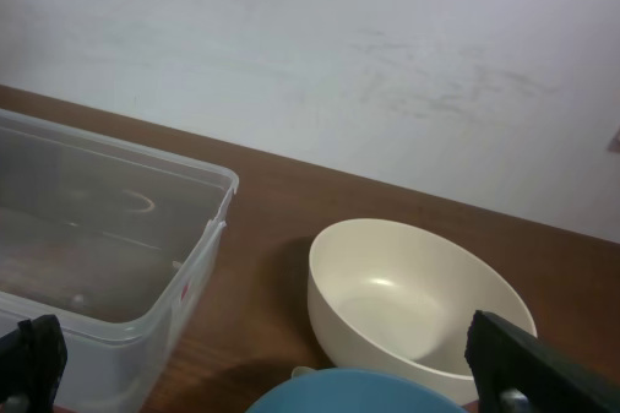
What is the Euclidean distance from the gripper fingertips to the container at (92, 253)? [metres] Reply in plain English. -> Around 0.310 m to the container at (92, 253).
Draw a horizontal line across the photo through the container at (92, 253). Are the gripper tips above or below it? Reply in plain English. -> The gripper tips appear below the container at (92, 253) in the photo.
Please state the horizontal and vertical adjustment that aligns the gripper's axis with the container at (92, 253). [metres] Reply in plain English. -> Move the gripper 0.152 m to the left and 0.132 m down.
